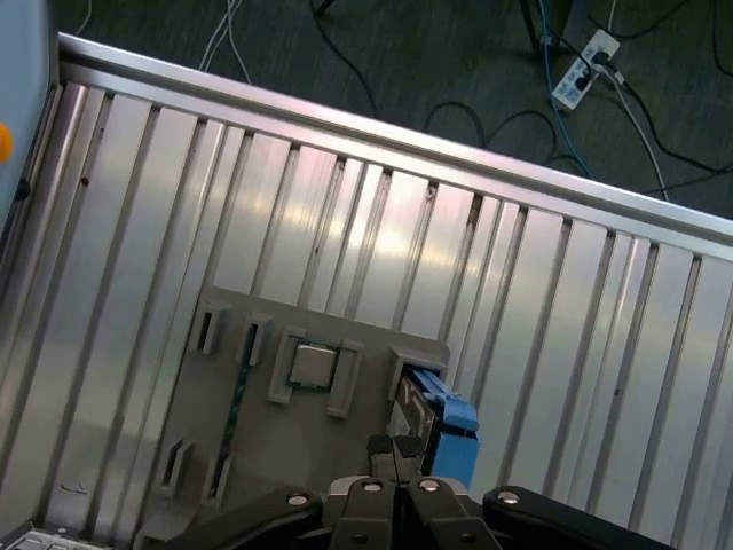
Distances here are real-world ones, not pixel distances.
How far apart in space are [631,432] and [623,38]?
1292 millimetres

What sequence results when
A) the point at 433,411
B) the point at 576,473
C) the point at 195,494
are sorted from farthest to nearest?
the point at 576,473, the point at 195,494, the point at 433,411

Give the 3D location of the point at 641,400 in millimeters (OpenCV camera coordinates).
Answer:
(239, 103, 387)

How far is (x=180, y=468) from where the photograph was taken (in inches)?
13.43

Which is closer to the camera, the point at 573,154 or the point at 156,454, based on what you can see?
the point at 156,454

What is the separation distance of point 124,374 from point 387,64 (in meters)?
1.117

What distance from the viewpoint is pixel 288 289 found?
1.234ft

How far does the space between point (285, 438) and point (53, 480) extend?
0.632ft

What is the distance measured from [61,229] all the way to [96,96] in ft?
0.374

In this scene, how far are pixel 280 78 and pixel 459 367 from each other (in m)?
1.084

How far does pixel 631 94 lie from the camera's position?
1259 mm

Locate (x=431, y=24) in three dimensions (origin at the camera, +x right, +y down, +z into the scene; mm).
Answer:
(185, -700, 1235)

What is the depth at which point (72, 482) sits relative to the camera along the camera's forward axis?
0.363m

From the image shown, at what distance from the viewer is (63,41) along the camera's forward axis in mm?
370

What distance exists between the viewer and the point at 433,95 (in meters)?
1.232

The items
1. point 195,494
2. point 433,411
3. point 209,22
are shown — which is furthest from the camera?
point 209,22

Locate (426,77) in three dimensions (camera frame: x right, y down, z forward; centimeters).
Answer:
(17.1, -55.2, 123.2)

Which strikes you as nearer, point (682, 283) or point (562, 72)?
point (682, 283)

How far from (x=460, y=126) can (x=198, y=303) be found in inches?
41.08

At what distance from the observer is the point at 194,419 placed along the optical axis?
0.362 metres

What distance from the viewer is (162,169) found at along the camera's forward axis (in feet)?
1.227

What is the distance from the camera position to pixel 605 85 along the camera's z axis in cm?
125.5

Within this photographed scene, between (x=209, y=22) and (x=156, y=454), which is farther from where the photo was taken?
(x=209, y=22)
